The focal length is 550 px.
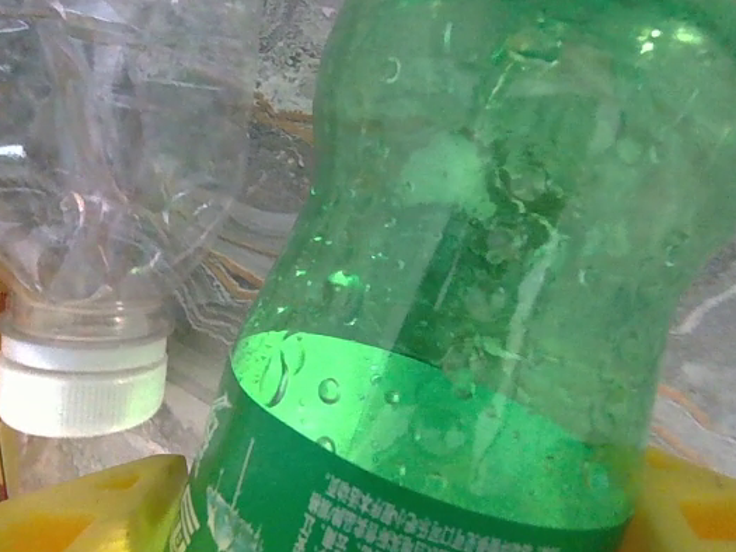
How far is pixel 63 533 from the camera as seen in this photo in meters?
0.071

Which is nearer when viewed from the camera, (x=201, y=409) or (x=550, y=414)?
(x=550, y=414)

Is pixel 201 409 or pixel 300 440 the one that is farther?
pixel 201 409

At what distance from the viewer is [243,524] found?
6.1 cm

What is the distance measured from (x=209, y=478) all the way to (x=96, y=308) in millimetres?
61

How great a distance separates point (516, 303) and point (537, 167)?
0.018 m

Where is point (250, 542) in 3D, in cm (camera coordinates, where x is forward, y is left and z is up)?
(6.0, 1.3, -2.9)

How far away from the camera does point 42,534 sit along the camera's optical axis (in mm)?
70

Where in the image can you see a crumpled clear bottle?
[86, 171]

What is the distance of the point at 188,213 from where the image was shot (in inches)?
5.11

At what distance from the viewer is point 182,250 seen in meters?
0.129

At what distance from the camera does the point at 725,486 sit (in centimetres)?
7.4

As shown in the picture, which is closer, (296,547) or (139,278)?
(296,547)

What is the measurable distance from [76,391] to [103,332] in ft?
0.041

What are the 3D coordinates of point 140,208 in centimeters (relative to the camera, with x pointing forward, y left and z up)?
(12.3, 5.1, 1.5)

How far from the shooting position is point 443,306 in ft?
0.201

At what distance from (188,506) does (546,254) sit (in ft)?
0.176

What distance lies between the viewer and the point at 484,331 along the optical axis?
0.061 m

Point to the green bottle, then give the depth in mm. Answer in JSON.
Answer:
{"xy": [506, 255], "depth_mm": 64}
